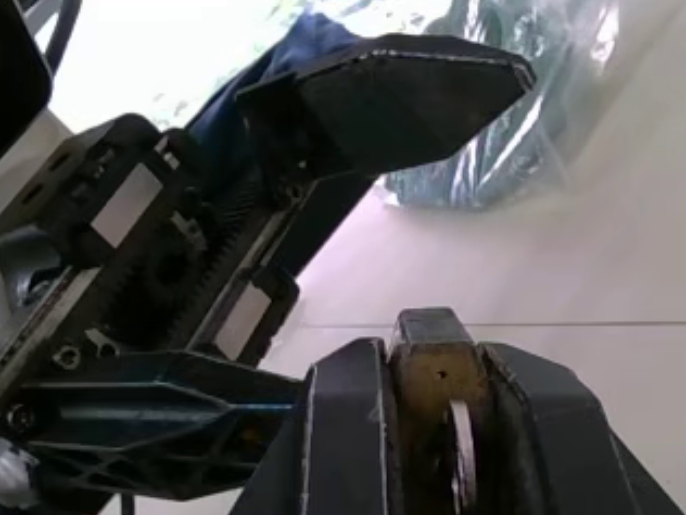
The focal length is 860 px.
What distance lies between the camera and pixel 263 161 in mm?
187

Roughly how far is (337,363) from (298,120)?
10.5 cm

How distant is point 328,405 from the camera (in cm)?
7.8

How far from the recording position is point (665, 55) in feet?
1.640

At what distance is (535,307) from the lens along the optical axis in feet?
1.366

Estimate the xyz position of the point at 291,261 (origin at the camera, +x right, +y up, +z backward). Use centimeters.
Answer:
(-1.2, -0.1, -19.4)

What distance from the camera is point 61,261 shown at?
0.167 metres

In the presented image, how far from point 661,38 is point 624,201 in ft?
0.476

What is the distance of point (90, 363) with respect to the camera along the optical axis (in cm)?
16.3

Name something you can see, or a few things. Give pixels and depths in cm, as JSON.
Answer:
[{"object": "small yellowish brass padlock", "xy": [439, 453], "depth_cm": 8.8}]

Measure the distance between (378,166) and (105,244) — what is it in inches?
2.28

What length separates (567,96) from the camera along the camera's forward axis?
0.519 metres

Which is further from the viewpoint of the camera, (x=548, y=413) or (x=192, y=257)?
(x=192, y=257)

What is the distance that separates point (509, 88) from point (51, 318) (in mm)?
96

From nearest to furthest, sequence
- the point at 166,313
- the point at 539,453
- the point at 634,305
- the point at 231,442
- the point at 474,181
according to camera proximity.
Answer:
the point at 539,453, the point at 231,442, the point at 166,313, the point at 634,305, the point at 474,181

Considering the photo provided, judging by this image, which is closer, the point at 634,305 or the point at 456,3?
the point at 634,305

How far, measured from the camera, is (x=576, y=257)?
0.424 meters

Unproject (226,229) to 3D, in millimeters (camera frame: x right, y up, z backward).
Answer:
(-25, 6, -188)
